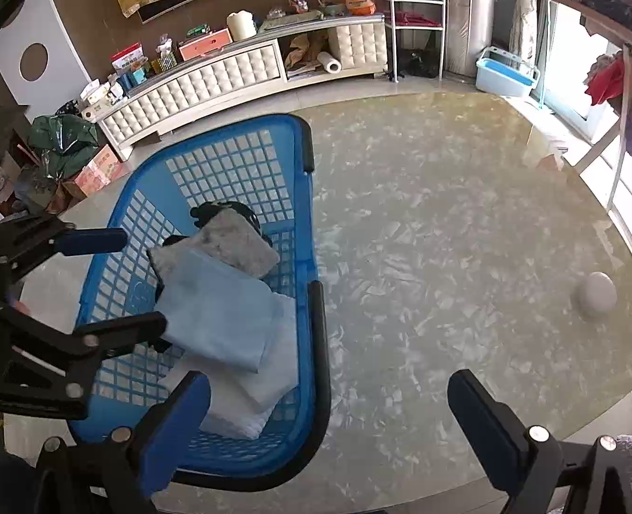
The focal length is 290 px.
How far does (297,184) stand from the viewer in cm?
17.7

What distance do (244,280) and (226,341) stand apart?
1.93 inches

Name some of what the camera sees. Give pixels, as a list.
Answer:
- bare marbled glass tabletop (445, 251)

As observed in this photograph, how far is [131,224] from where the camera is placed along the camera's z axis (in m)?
0.231

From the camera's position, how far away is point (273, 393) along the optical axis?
0.187 m

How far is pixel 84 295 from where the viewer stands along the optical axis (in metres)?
0.169

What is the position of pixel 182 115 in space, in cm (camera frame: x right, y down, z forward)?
(-76.9, -83.7, 140.5)

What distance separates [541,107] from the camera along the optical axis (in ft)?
3.795

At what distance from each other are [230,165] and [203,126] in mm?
1449

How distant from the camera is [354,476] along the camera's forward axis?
183mm

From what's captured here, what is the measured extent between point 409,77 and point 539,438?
187.7cm

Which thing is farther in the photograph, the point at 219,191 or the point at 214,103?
the point at 214,103

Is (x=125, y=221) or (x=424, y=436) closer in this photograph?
(x=424, y=436)

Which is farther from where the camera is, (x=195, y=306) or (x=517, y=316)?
(x=517, y=316)

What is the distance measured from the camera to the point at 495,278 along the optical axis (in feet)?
0.854

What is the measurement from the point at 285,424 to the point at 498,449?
18.4 cm

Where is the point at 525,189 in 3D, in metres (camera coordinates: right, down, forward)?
(0.291, -0.105, 0.322)

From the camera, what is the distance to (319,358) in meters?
0.118
